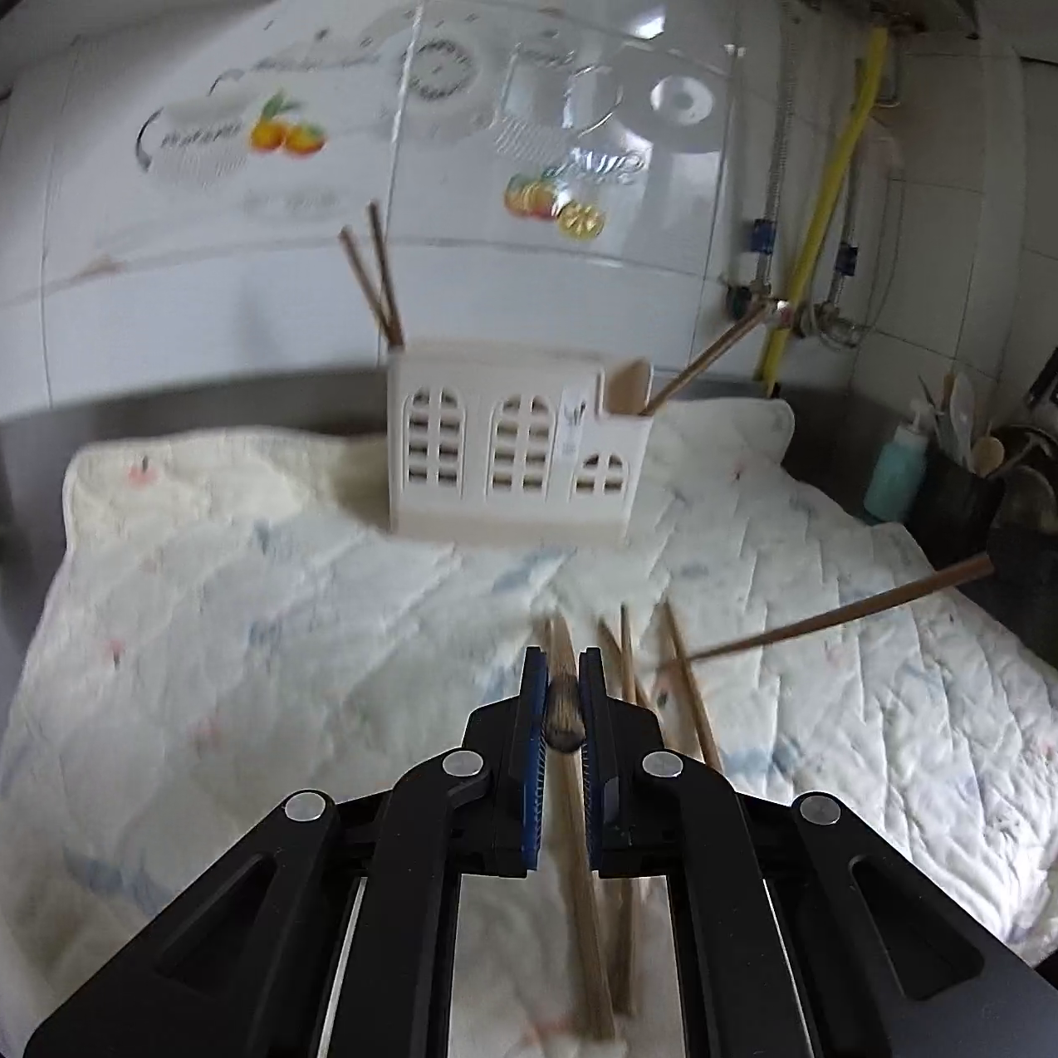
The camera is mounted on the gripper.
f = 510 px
**Question:** Find the true width of the white utensil holder.
**Answer:** I'd put it at 7.3 inches.

**Question:** Please compute the straight-line distance between the white utensil holder at (516,450) and the white patterned quilt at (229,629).
**Answer:** The distance is about 8.9 inches.

**Question:** hey which is further back, the white patterned quilt or the white utensil holder
**Answer:** The farther one is the white utensil holder.

